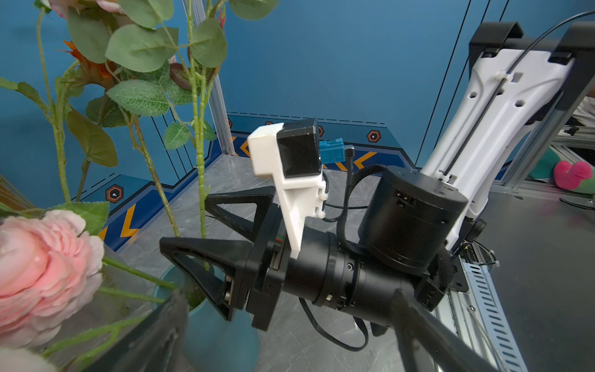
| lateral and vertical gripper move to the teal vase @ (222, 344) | 8 centimetres left / 19 centimetres down |
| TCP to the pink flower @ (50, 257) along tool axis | 4 centimetres |
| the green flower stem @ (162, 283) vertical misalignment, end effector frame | 11 centimetres down |
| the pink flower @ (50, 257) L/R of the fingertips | left |
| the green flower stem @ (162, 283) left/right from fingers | 14 centimetres left |
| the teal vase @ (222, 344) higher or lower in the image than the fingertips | lower |
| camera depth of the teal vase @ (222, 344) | 25 centimetres |
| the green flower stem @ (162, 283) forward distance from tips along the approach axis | 10 centimetres |
